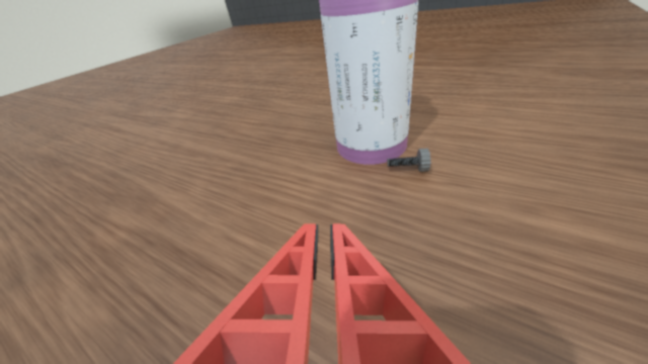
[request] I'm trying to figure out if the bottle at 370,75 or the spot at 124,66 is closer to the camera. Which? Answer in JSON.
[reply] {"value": "bottle at 370,75"}
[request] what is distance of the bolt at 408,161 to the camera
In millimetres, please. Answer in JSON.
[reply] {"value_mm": 210}
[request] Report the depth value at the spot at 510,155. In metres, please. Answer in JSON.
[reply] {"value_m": 0.217}
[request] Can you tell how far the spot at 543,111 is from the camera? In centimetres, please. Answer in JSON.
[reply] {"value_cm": 26.3}
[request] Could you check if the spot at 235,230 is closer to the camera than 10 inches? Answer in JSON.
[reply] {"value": true}
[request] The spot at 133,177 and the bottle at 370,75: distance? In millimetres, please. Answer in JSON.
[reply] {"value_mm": 261}
